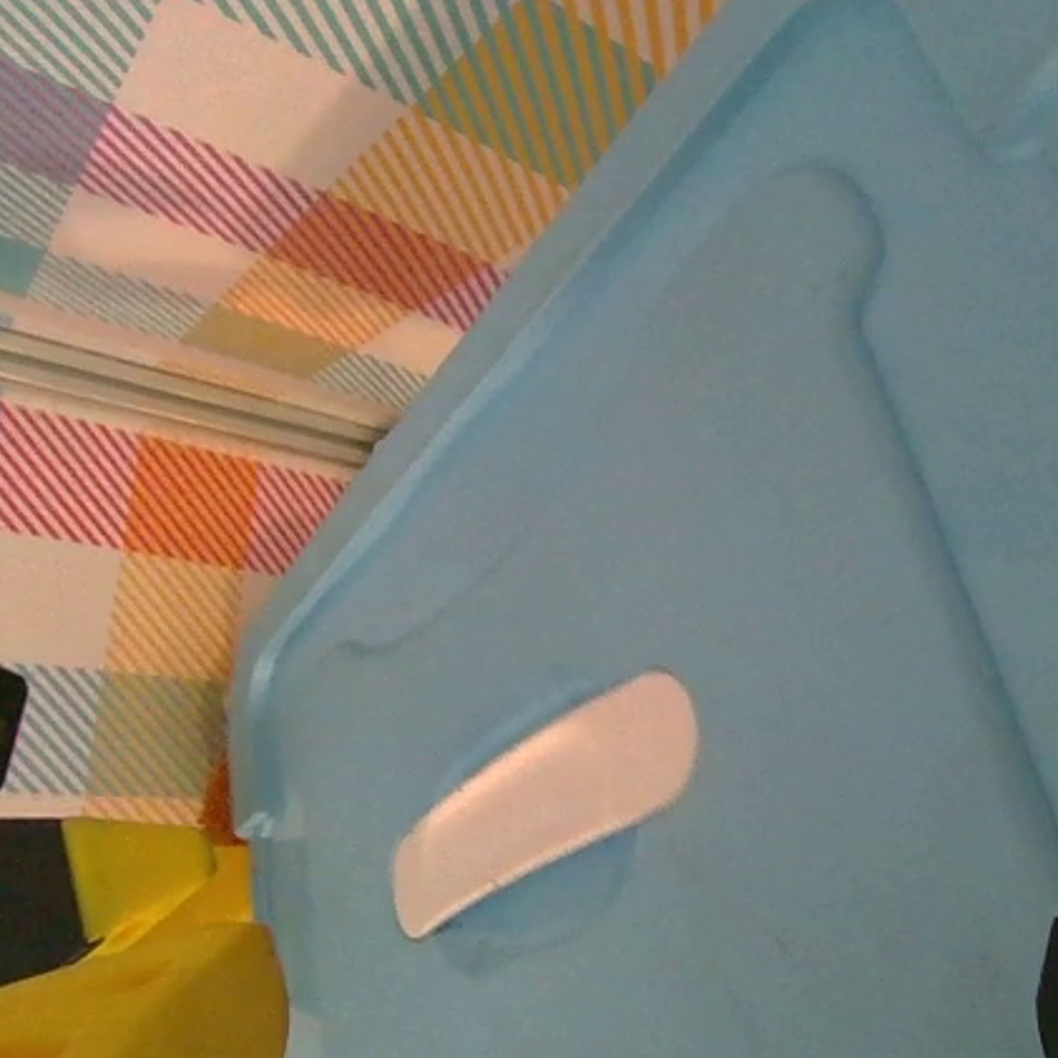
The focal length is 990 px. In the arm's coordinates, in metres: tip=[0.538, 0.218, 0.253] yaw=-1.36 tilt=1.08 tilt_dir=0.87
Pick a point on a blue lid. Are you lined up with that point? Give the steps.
Blue lid: at (963, 395)
Spot straight below the gripper: (994, 953)
Gap right in the picture: about 0.009 m (measured in the arm's xy plane; from this camera angle, the point appears left of the landing spot)
Gap up in the picture: about 0.076 m
Picture right, in the arm's axes = (cos(yaw), sin(yaw)) = (cos(-1.36), sin(-1.36)) = (0.209, -0.978)
Picture up, in the arm's axes = (-sin(yaw), cos(yaw)) = (0.978, 0.209)
Move = gap right * picture right + gap up * picture up = 0.009 * (0.209, -0.978) + 0.076 * (0.978, 0.209) = (0.076, 0.007) m
Target = tip + move = (0.538, 0.218) + (0.076, 0.007) = (0.614, 0.225) m
Length of the move = sqrt(0.076^2 + 0.007^2) = 0.076 m
Lined up (within 0.02 m)? 0.076 >= 0.02, so no
